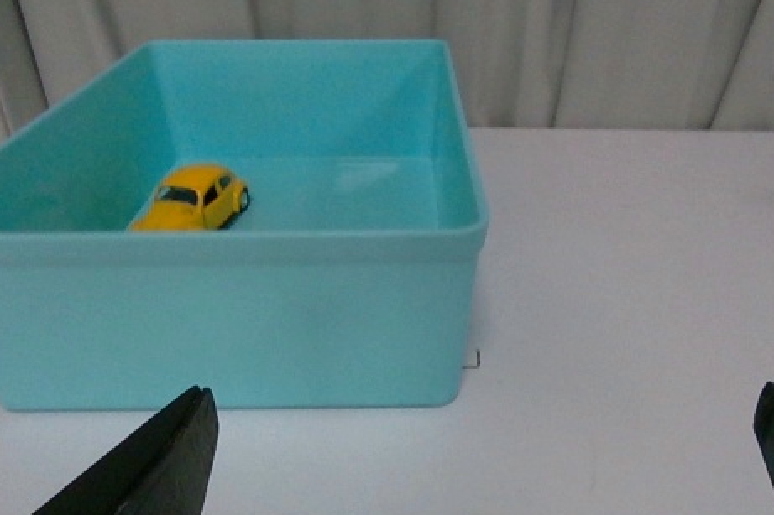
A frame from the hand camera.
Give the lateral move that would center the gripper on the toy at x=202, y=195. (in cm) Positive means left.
+15.7
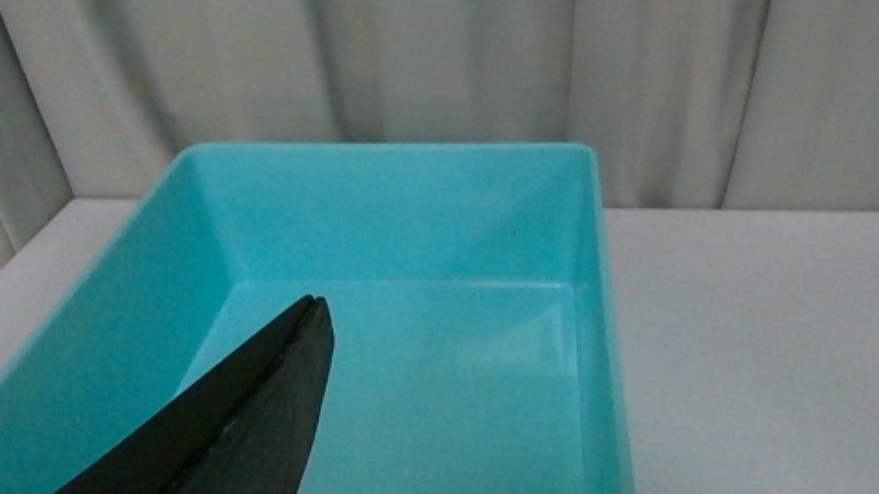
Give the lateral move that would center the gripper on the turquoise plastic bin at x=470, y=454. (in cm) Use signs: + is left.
+4.9
